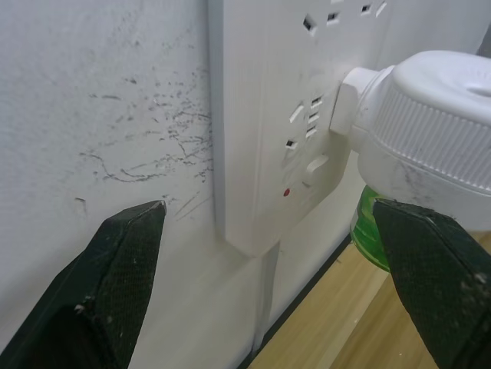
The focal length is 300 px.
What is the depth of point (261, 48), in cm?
9.2
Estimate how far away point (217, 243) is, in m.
0.152
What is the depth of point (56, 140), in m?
0.078
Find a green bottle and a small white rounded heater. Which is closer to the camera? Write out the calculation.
Green bottle: pixel (364, 222), depth ≈ 12.3 cm
Small white rounded heater: pixel (415, 118), depth ≈ 9.0 cm
Compare the depths: 9.0 < 12.3
Closer to the camera: small white rounded heater
